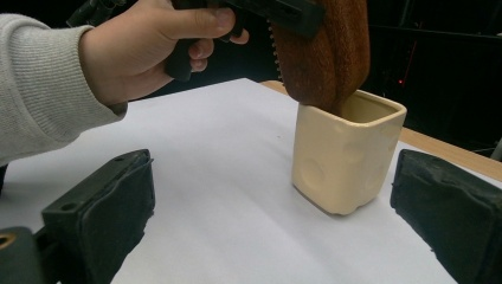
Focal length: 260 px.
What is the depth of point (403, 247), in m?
0.23
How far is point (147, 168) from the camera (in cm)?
8.4
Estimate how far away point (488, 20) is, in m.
1.17
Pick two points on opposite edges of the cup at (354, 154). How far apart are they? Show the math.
Physical size ≈ 9.9 cm
Edges: (295, 136), (389, 166)
Size in pixels = √((389 - 295)² + (166 - 136)²) = 99 px
